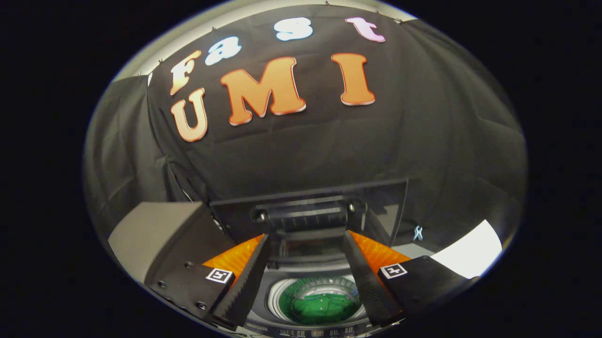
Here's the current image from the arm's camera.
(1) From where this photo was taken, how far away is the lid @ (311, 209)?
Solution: 252 millimetres.
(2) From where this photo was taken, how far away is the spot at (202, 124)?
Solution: 713 millimetres.
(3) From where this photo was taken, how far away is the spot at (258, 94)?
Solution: 620 millimetres.
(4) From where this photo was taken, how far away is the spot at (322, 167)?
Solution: 806 millimetres.
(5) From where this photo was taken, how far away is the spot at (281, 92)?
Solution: 613 millimetres.
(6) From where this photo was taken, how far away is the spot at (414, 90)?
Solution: 532 millimetres.
